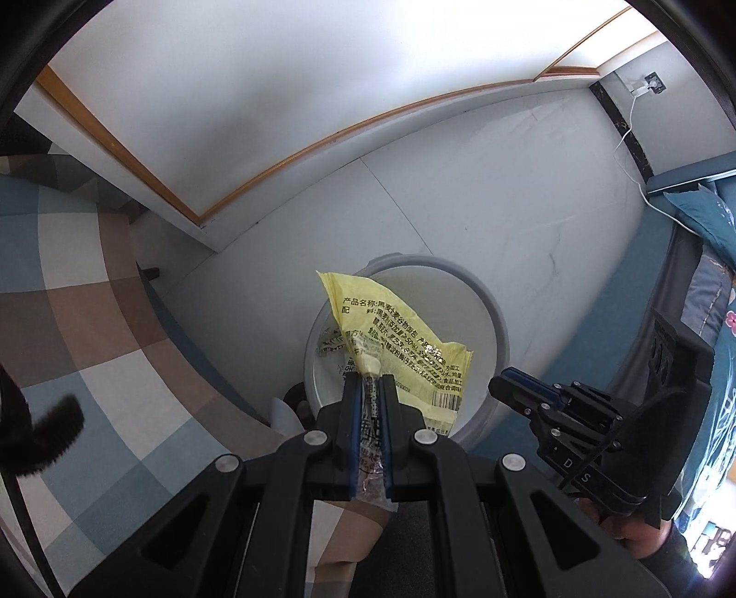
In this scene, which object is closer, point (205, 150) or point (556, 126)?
point (205, 150)

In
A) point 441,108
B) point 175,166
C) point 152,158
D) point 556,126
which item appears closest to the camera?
point 152,158

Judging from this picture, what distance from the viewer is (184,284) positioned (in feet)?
1.356

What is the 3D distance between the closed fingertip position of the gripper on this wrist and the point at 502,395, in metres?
0.101

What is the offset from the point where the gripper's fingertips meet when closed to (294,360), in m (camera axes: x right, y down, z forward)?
(-0.121, 0.043, 0.324)

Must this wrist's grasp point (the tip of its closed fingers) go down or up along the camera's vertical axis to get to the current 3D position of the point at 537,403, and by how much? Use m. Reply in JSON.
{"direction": "down", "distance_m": 0.024}

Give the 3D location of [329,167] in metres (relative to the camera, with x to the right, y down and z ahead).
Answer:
(-0.063, -0.241, 0.419)

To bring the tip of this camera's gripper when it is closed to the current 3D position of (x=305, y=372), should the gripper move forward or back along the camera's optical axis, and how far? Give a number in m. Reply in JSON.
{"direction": "forward", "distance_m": 0.102}

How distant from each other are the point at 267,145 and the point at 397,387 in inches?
11.48

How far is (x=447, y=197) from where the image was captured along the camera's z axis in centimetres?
49.4

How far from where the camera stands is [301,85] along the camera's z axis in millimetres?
195

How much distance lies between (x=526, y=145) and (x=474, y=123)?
16.4cm

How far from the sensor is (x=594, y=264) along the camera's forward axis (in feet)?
1.933

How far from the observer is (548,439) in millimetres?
119

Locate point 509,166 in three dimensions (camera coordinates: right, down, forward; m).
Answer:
(0.326, -0.338, 0.527)

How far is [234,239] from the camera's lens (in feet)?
1.402

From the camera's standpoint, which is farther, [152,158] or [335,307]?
[152,158]

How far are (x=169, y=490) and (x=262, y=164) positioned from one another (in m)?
0.339

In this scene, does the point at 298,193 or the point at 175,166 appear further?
the point at 298,193

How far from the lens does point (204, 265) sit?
0.421 m

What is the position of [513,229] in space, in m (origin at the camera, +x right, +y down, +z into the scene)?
(0.309, -0.178, 0.526)

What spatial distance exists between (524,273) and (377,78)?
470mm

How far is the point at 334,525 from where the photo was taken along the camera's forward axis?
0.474 ft

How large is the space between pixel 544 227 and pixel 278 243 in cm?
57.6

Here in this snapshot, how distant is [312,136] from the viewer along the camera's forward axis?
11.96 inches

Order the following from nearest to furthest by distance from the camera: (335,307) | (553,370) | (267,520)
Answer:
1. (267,520)
2. (335,307)
3. (553,370)

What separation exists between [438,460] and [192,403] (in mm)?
187
